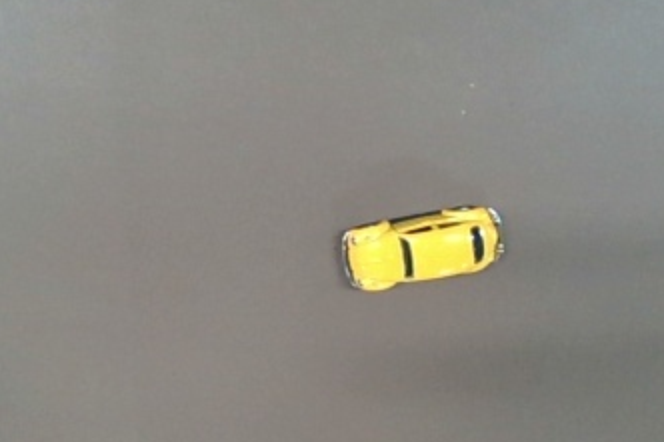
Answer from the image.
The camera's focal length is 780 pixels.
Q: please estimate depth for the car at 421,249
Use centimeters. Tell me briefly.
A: From the viewpoint of this photo, the car at 421,249 is 53.2 cm away.
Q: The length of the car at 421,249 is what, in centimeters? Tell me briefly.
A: Lengthwise, the car at 421,249 comes in at around 11.1 cm.
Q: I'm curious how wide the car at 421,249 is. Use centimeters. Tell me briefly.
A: The estimated width of the car at 421,249 is 4.9 cm.
